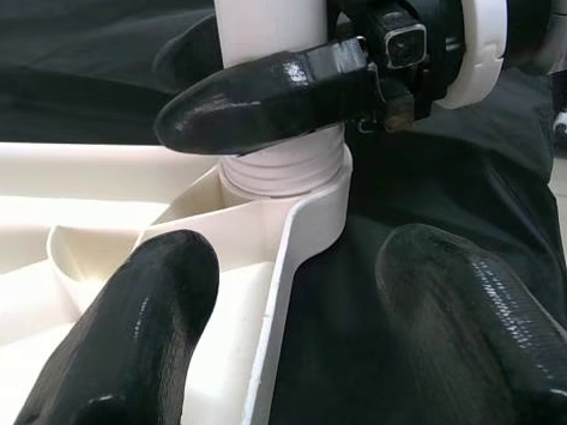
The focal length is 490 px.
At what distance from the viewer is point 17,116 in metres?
0.283

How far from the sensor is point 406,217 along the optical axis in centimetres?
21.9

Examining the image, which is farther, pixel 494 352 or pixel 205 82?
pixel 205 82

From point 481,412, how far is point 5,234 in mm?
181

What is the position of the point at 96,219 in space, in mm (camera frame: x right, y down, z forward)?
(-78, 3, 201)

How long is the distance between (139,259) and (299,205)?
0.104m

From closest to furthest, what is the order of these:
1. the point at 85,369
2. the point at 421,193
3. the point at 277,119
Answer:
the point at 85,369 < the point at 277,119 < the point at 421,193

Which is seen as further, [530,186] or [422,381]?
[530,186]

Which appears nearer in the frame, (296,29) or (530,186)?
(296,29)

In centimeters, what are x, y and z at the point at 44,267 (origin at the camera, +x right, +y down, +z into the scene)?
(-8.9, 2.1, 17.8)

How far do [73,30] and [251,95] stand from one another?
0.302 meters

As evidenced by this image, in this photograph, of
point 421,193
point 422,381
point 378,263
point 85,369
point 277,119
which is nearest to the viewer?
point 85,369

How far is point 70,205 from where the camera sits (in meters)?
0.212

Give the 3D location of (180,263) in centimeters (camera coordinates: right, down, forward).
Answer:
(-1.8, 0.9, 8.4)

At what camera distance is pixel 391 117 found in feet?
0.518

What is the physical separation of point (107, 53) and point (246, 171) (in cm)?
22.0

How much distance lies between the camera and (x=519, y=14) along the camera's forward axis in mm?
157

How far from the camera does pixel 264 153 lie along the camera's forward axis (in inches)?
6.82

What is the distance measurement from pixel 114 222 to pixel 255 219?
6.1 centimetres

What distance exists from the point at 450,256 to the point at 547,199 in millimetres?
178

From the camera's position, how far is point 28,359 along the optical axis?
0.158 m

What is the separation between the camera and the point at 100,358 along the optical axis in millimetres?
59

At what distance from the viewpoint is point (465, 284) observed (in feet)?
0.236
